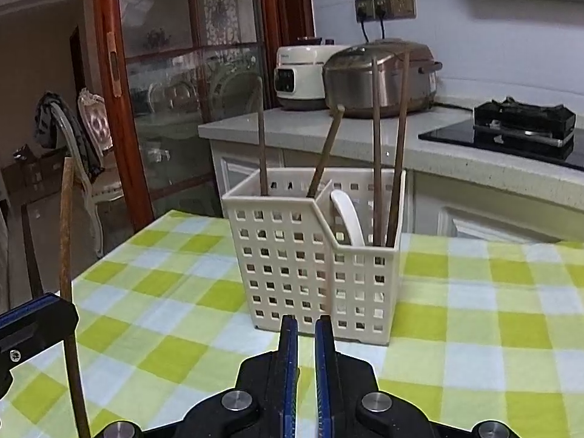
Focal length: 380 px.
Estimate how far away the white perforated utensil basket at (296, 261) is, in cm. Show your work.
Actual span ≈ 14.4 cm
Edges: (235, 248), (399, 257)
Span in pixels = √((399 - 235)² + (257 - 248)²) = 164 px
Distance = focal length × actual span / span in pixels = 380 × 14.4 / 164 = 33.4 cm
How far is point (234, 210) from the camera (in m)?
0.317
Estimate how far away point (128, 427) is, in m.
0.067
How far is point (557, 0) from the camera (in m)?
0.708
